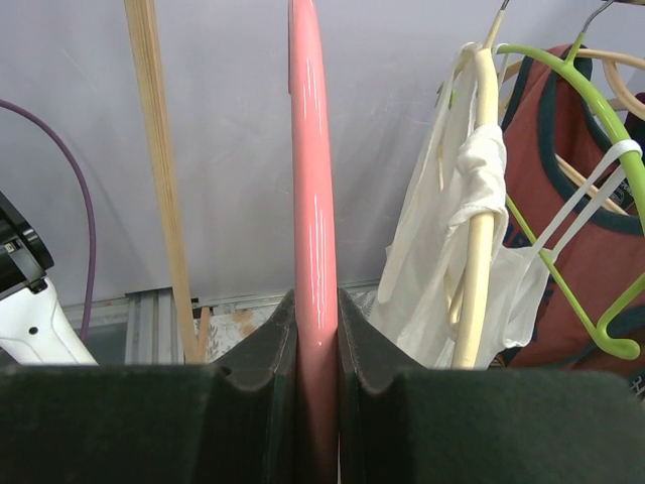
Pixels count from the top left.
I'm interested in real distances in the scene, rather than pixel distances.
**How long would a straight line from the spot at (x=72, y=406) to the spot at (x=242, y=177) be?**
approx. 582 millimetres

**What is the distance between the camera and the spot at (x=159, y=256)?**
approx. 658 millimetres

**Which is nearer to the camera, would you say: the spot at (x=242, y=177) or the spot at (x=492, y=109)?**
the spot at (x=492, y=109)

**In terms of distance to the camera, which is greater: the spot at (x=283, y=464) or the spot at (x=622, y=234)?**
the spot at (x=622, y=234)

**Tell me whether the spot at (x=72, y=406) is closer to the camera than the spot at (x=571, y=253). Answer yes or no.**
yes

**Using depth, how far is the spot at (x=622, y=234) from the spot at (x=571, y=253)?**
approx. 49 millimetres

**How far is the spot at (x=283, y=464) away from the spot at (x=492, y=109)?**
approx. 224 millimetres

